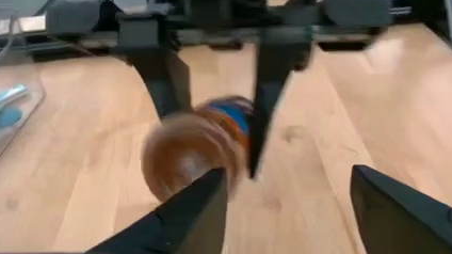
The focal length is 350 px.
the jar near column 195, row 143 offset from the jaw tips along pointing direction:
41 mm
the jar near column 195, row 143 left or right of hand:
Left
